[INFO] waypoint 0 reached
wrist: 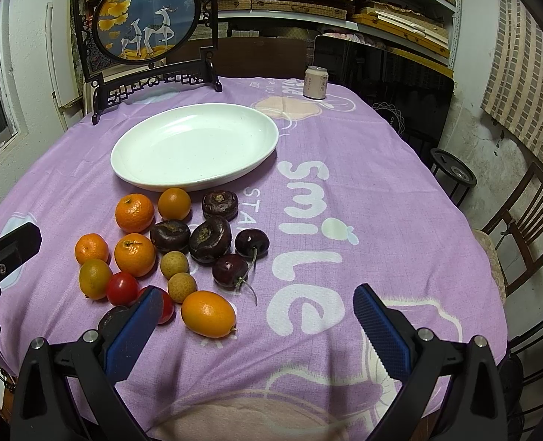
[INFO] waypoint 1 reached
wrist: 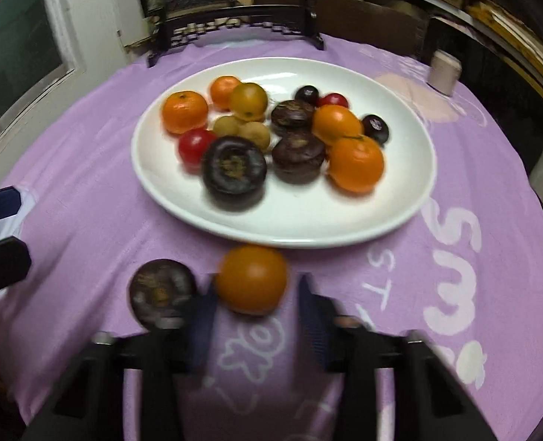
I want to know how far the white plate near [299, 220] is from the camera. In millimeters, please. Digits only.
141
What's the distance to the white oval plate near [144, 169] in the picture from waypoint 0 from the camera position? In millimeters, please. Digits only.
286
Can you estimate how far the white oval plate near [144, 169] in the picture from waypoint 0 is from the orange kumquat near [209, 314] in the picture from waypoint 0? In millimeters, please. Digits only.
243
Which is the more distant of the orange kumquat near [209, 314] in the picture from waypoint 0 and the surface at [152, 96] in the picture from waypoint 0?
surface at [152, 96] in the picture from waypoint 0
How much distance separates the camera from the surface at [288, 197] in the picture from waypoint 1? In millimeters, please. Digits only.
152
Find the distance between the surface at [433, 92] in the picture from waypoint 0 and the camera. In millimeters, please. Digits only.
1001
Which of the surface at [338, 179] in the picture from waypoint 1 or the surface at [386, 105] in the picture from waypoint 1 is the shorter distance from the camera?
surface at [338, 179] in the picture from waypoint 1
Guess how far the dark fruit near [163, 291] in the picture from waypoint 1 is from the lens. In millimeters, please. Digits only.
104
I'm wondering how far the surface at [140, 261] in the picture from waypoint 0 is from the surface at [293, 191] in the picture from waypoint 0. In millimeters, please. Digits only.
190
